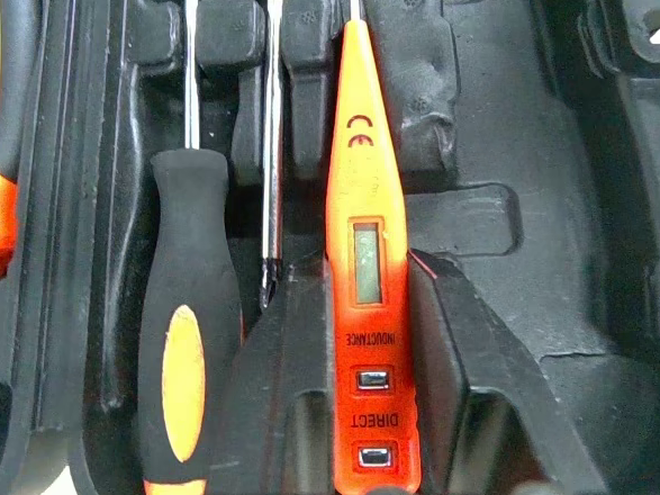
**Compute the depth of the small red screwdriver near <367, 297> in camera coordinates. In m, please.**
~0.086 m

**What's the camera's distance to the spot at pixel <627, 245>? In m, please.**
~0.097 m

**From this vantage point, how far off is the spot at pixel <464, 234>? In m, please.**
~0.108 m

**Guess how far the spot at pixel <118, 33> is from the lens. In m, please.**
~0.102 m

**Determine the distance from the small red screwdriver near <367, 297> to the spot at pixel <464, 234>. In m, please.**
~0.036 m

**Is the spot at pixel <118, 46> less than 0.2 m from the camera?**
yes

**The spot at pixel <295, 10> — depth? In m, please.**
~0.103 m

